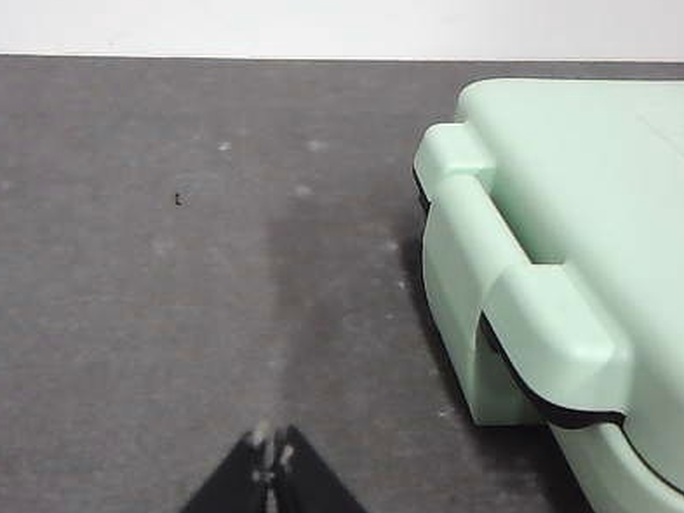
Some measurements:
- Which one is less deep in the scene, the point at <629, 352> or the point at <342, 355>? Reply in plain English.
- The point at <629, 352>, I think.
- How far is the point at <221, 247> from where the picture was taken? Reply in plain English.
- Looks like 40.8cm.
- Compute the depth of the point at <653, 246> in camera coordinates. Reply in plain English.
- The depth is 26.0cm.
